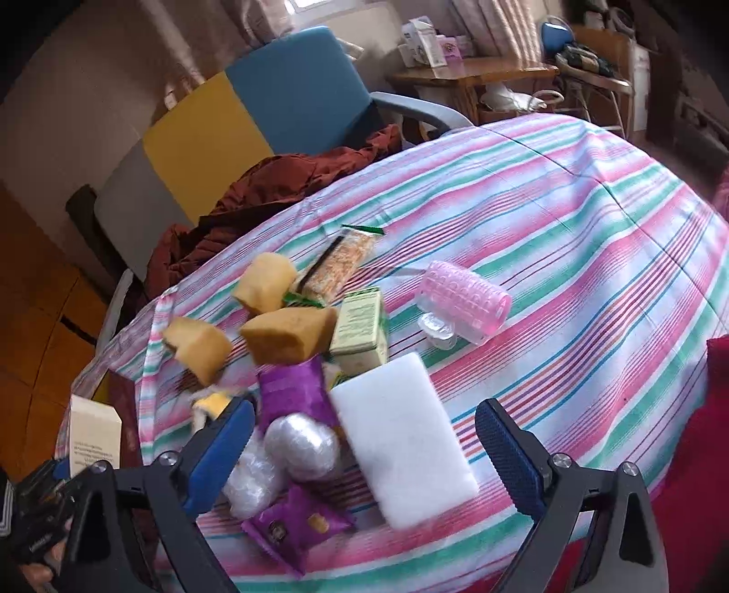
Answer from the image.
please estimate depth for the sponge at [403, 438]
Use a full sentence.
In this image, the depth of the sponge at [403, 438] is roughly 14.6 cm.
Which is nearer in depth, the spot at [301, 115] or the spot at [430, 436]? Use a full sentence.
Of the spot at [301, 115] and the spot at [430, 436], the one in front from the camera's view is the spot at [430, 436].
Does the spot at [490, 138] lie farther from the camera than the spot at [351, 508]? (Y/N)
Y
Which one is less deep in the scene, the spot at [454, 358] or the spot at [135, 202]? Use a full sentence.
Of the spot at [454, 358] and the spot at [135, 202], the lower depth value goes to the spot at [454, 358].
The spot at [454, 358] and the sponge at [403, 438]: distance? Use a full sentence.
The spot at [454, 358] and the sponge at [403, 438] are 8.1 cm apart.
Along the viewing direction, how far away is the spot at [140, 209]? Use a full sentence.
Relative to the camera, the spot at [140, 209] sits at a depth of 74.0 cm.
Determine the distance from the spot at [140, 209] to the spot at [430, 436]. Use a full sentence.
From the spot at [140, 209] to the spot at [430, 436] it is 116.0 cm.
